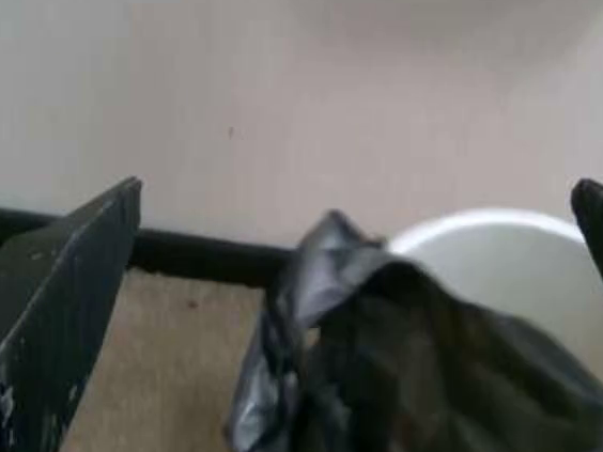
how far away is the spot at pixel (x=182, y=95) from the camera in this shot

Roughly 51.4cm

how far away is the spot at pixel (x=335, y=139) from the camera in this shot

Roughly 53.8cm

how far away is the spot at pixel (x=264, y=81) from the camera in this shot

Roughly 50.4cm

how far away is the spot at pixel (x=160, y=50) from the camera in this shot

Roughly 48.9cm

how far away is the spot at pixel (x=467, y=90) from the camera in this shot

Roughly 50.7cm

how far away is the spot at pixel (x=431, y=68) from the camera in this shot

Roughly 49.4cm

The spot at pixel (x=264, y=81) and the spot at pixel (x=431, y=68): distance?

Roughly 16.1cm

